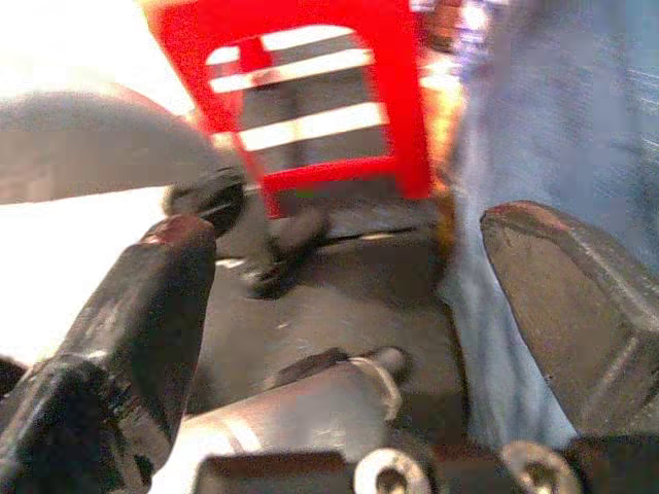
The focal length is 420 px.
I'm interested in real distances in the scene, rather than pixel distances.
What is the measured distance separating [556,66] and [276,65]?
2.355 ft

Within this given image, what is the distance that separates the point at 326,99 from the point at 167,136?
0.559 metres

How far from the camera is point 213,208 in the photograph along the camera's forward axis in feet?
1.254

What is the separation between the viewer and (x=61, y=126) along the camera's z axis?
26.6 cm

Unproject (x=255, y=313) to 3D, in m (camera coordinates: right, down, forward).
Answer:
(-0.130, 0.127, 0.728)

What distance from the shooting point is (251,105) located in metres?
0.875

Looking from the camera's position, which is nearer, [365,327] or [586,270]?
[586,270]

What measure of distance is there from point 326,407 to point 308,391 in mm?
15

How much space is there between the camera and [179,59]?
41.4 cm

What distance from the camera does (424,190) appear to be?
665 millimetres

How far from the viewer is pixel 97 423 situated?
0.057 m

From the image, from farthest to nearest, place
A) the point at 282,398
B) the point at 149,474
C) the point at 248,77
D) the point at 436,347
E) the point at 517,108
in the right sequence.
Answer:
1. the point at 248,77
2. the point at 436,347
3. the point at 517,108
4. the point at 282,398
5. the point at 149,474

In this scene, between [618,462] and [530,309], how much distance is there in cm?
3.8

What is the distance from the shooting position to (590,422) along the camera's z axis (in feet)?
0.230

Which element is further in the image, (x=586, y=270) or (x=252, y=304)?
(x=252, y=304)

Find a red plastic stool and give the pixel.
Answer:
[408, 113]

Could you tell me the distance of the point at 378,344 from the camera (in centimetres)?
67.0

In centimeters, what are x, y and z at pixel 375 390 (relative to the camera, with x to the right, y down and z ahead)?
(3.2, 10.7, 29.6)
